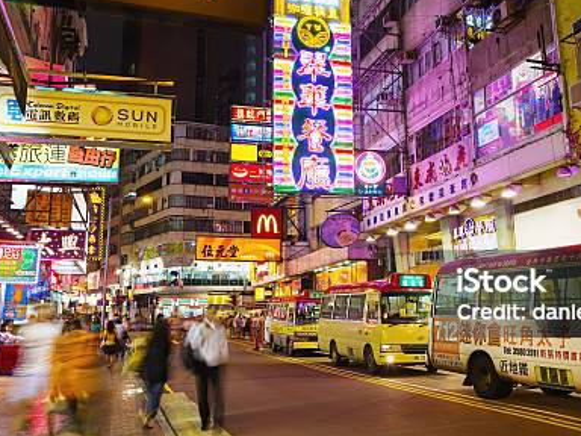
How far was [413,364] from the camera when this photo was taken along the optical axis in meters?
19.9

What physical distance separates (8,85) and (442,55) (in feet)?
68.8

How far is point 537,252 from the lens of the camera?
1283cm

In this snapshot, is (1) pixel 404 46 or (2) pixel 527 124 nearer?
(2) pixel 527 124

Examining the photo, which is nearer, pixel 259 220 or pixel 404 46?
pixel 404 46

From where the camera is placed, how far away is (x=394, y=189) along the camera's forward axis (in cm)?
2876

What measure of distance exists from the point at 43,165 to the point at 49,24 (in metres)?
12.1

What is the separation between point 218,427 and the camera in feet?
35.0

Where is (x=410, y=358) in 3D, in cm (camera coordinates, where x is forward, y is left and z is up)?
(1982, -369, -427)

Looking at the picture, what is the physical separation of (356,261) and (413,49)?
470 inches

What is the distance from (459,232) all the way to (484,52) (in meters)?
7.37

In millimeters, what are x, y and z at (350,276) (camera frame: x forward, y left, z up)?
(38952, -3605, -3478)

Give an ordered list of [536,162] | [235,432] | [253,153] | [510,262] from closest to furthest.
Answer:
[235,432], [510,262], [536,162], [253,153]

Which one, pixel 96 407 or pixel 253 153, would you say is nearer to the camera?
pixel 96 407

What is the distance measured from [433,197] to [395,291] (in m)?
6.77

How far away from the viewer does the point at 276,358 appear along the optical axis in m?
30.6

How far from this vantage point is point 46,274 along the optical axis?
3933 centimetres

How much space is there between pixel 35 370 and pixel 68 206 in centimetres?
1782

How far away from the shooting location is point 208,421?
10856 millimetres

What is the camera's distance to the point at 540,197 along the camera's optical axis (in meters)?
21.0

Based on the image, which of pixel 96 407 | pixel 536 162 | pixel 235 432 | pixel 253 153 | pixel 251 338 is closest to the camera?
pixel 96 407

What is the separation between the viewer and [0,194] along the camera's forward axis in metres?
29.0

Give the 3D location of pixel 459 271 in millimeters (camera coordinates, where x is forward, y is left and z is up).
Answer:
(15556, -4098, -1309)
